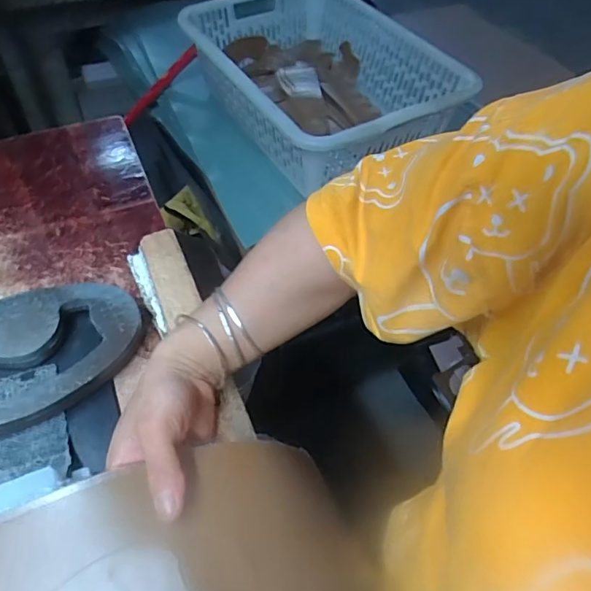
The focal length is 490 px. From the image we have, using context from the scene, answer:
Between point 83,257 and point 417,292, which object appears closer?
point 417,292

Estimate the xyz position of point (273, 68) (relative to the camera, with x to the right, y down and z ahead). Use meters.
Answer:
(-0.051, -0.492, 1.064)

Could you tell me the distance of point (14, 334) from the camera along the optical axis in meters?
0.372

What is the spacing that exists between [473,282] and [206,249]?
611mm

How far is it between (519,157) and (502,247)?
1.79 inches

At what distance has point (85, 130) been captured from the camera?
1.882ft

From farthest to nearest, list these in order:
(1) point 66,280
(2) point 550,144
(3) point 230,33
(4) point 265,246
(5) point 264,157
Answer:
(3) point 230,33
(5) point 264,157
(1) point 66,280
(4) point 265,246
(2) point 550,144

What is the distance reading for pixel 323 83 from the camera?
104.5cm

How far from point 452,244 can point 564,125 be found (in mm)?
78

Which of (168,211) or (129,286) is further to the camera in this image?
(168,211)

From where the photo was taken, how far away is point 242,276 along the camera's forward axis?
1.145ft

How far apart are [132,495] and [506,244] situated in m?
0.251

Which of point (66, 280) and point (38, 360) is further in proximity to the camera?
point (66, 280)

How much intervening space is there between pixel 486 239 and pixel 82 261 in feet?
1.179

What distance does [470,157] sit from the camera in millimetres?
271

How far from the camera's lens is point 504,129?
255 mm

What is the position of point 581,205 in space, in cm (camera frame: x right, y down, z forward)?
(12.1, -3.8, 21.9)

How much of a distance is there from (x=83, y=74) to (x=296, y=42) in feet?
3.437

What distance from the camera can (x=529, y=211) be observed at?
242 mm

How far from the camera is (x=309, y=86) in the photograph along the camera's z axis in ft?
3.416

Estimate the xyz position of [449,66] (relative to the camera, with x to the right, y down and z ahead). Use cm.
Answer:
(26.0, -39.3, 86.3)

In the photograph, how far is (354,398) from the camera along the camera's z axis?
4.313 ft

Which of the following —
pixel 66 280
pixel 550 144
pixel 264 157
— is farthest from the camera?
pixel 264 157
